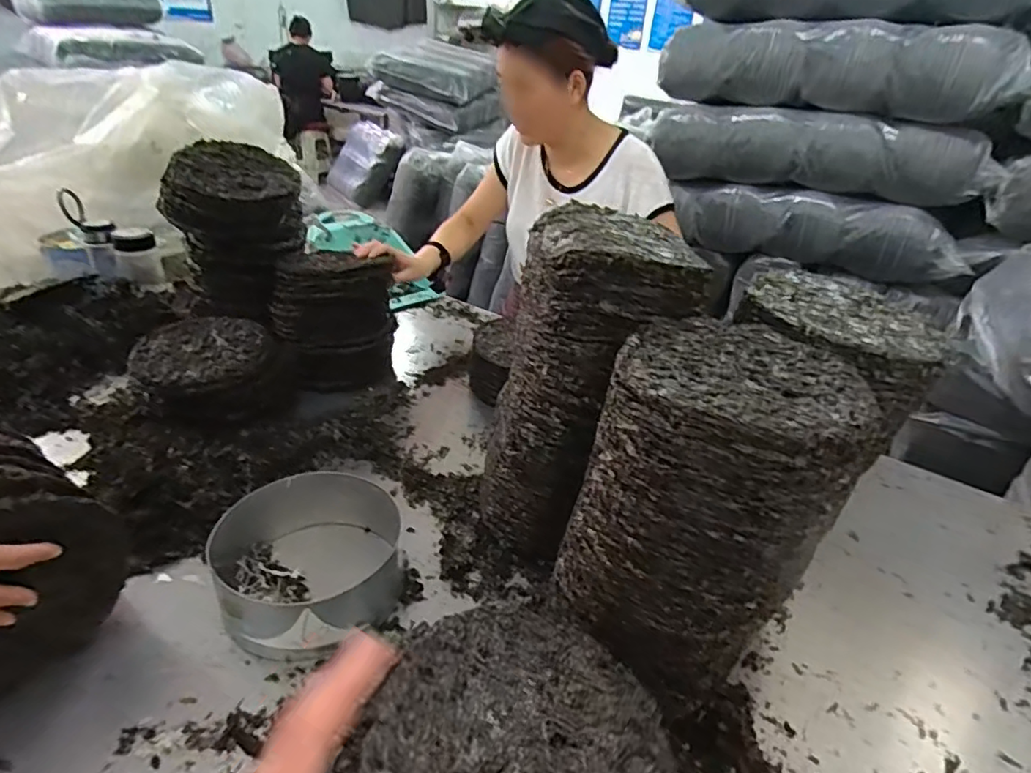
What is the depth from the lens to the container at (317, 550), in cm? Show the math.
Edge pixels: (207, 565), (405, 565)
Actual size parallel to the image plane ≈ 23.0 cm
Size in pixels = 405 - 207 = 198 px
Focal length ≈ 580 px
Depth = focal length × actual size / size in pixels = 580 × 23.0 / 198 = 67.4 cm
